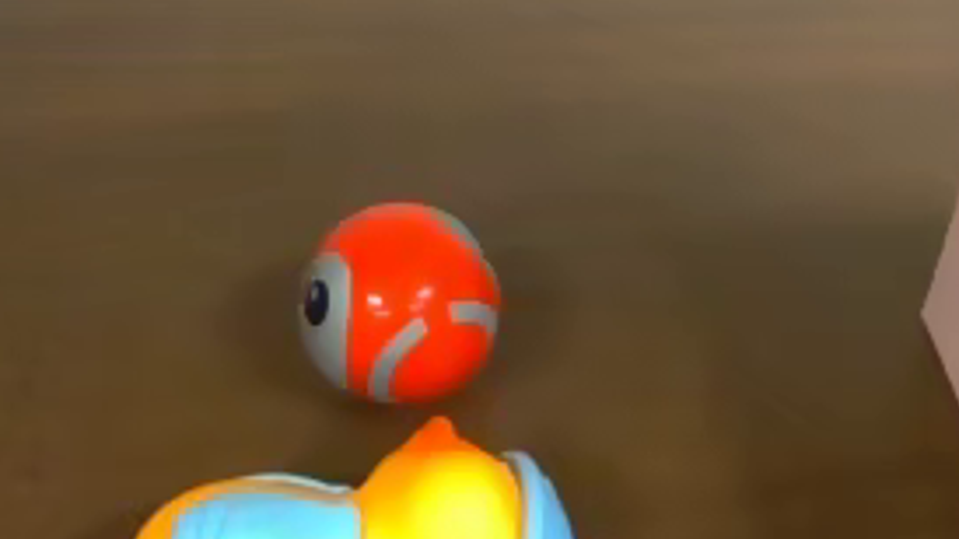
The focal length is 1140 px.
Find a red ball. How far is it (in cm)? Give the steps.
Position in the image: (404, 288)
Opposite edges: (400, 204), (400, 400)
Size in pixels = 400 − 204 = 196 px
True size ≈ 5.5 cm
Distance from the camera = focal length × true size ÷ size in pixels = 1140 × 5.5 ÷ 196 = 32.0 cm
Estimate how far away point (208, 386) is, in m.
0.352
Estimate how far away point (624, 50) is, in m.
0.532
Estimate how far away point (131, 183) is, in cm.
44.3
